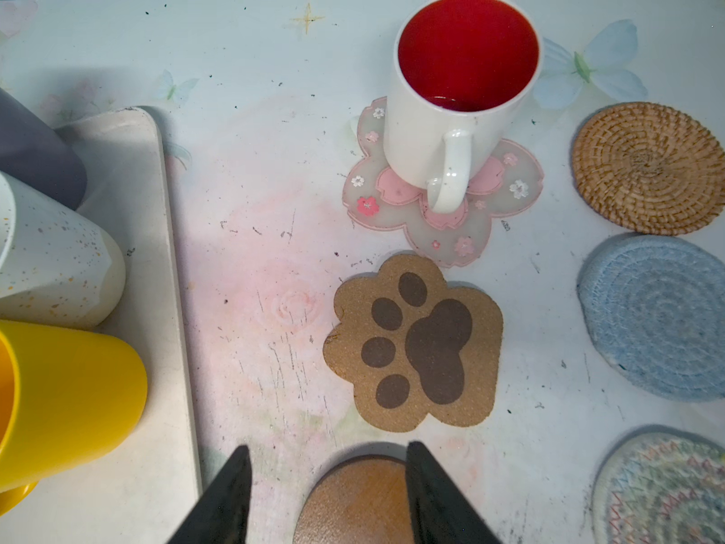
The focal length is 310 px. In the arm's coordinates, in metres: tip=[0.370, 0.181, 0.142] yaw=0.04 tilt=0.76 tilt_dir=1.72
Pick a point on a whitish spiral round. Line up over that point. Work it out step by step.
Whitish spiral round: pixel (674, 490)
Spot straight below the gripper: (341, 413)
Error right in the picture ≈ 0.204 m
Error up in the picture ≈ -0.038 m
Picture right, in the arm's axes = (cos(yaw), sin(yaw)) = (cos(0.04), sin(0.04)) = (0.999, 0.040)
Picture up, in the arm's axes = (-sin(yaw), cos(yaw)) = (-0.040, 0.999)
Move = error right · picture right + error up · picture up = 0.204 · (0.999, 0.040) + (-0.038) · (-0.040, 0.999) = (0.205, -0.030) m
New position = tip + move = (0.370, 0.181) + (0.205, -0.030) = (0.575, 0.151) m
Length of the move = √(0.205² + (-0.030)²) = 0.207 m
Lined up to begin with (within 0.02 m)? 0.207 ≥ 0.02, so no
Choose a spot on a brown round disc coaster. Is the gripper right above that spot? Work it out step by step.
Brown round disc coaster: pixel (353, 503)
Spot straight below the gripper: (341, 413)
Error right in the picture ≈ 0.007 m
Error up in the picture ≈ -0.049 m
Picture right, in the arm's axes = (cos(yaw), sin(yaw)) = (cos(0.04), sin(0.04)) = (0.999, 0.040)
Picture up, in the arm's axes = (-sin(yaw), cos(yaw)) = (-0.040, 0.999)
Move = error right · picture right + error up · picture up = 0.007 · (0.999, 0.040) + (-0.049) · (-0.040, 0.999) = (0.009, -0.049) m
New position = tip + move = (0.370, 0.181) + (0.009, -0.049) = (0.379, 0.132) m
Length of the move = √(0.009² + (-0.049)²) = 0.050 m
Lined up (within 0.02 m)? 0.050 ≥ 0.02, so no
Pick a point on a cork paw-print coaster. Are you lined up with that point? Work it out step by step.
Cork paw-print coaster: pixel (414, 344)
Spot straight below the gripper: (341, 413)
Error right in the picture ≈ 0.054 m
Error up in the picture ≈ 0.045 m
Picture right, in the arm's axes = (cos(yaw), sin(yaw)) = (cos(0.04), sin(0.04)) = (0.999, 0.040)
Picture up, in the arm's axes = (-sin(yaw), cos(yaw)) = (-0.040, 0.999)
Move = error right · picture right + error up · picture up = 0.054 · (0.999, 0.040) + 0.045 · (-0.040, 0.999) = (0.052, 0.047) m
New position = tip + move = (0.370, 0.181) + (0.052, 0.047) = (0.422, 0.228) m
Length of the move = √(0.052² + 0.047²) = 0.070 m
Lined up (within 0.02 m)? 0.070 ≥ 0.02, so no
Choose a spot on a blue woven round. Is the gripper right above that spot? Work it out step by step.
Blue woven round: pixel (665, 315)
Spot straight below the gripper: (341, 413)
Error right in the picture ≈ 0.225 m
Error up in the picture ≈ 0.062 m
Picture right, in the arm's axes = (cos(yaw), sin(yaw)) = (cos(0.04), sin(0.04)) = (0.999, 0.040)
Picture up, in the arm's axes = (-sin(yaw), cos(yaw)) = (-0.040, 0.999)
Move = error right · picture right + error up · picture up = 0.225 · (0.999, 0.040) + 0.062 · (-0.040, 0.999) = (0.222, 0.071) m
New position = tip + move = (0.370, 0.181) + (0.222, 0.071) = (0.592, 0.252) m
Length of the move = √(0.222² + 0.071²) = 0.233 m
Lined up (within 0.02 m)? 0.233 ≥ 0.02, so no
